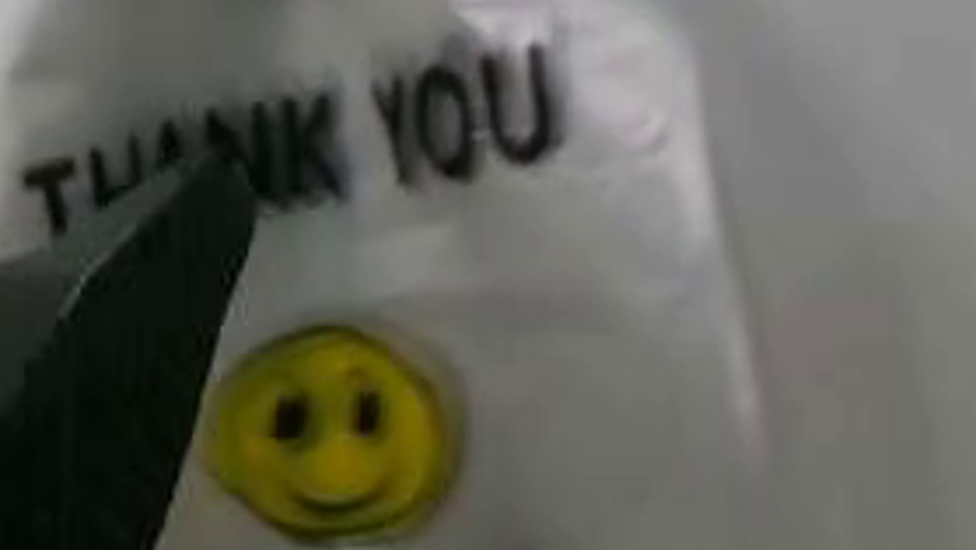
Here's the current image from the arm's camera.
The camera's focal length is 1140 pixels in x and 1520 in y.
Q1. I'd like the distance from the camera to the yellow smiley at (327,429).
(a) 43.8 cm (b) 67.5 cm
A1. a

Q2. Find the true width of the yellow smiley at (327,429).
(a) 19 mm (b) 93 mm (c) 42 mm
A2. b

